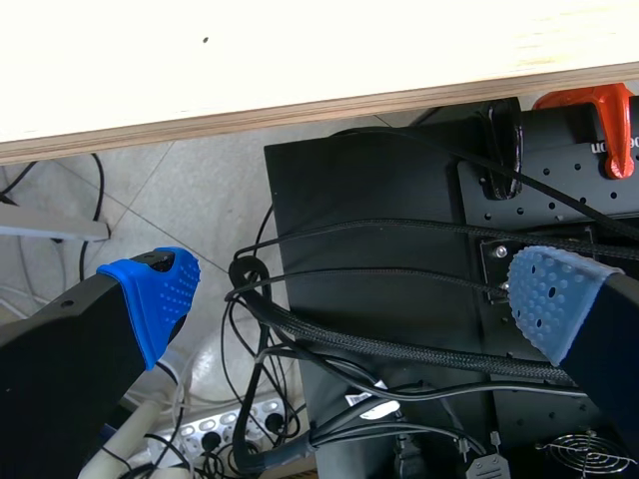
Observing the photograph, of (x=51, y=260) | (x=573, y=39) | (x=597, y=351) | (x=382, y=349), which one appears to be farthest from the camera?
(x=51, y=260)

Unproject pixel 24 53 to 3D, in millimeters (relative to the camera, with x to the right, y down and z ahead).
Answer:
(-68, -44, 88)

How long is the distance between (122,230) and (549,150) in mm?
798

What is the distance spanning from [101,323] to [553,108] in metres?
0.38

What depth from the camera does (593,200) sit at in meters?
0.34

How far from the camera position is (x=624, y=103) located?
0.32 m

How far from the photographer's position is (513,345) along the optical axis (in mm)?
339

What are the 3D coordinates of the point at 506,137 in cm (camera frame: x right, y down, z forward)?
(14.7, -8.8, 31.1)

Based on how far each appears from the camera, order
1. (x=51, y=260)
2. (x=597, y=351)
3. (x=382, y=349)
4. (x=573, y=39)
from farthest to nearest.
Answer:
(x=51, y=260), (x=382, y=349), (x=573, y=39), (x=597, y=351)

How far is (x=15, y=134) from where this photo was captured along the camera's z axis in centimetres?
8.9

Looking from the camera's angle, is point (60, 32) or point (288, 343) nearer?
point (60, 32)

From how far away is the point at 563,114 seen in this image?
1.108 feet

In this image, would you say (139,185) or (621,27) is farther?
(139,185)

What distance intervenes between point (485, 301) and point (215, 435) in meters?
0.64

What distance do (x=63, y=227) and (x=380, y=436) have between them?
70.5 cm

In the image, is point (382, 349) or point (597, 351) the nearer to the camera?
point (597, 351)

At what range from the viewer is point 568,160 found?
1.105 feet

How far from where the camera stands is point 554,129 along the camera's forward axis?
337 millimetres

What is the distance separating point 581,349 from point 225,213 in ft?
2.68

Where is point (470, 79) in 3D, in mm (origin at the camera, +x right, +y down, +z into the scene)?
(38, -43, 100)

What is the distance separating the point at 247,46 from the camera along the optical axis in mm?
93

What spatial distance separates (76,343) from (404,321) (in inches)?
11.43

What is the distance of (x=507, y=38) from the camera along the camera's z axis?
0.10 m
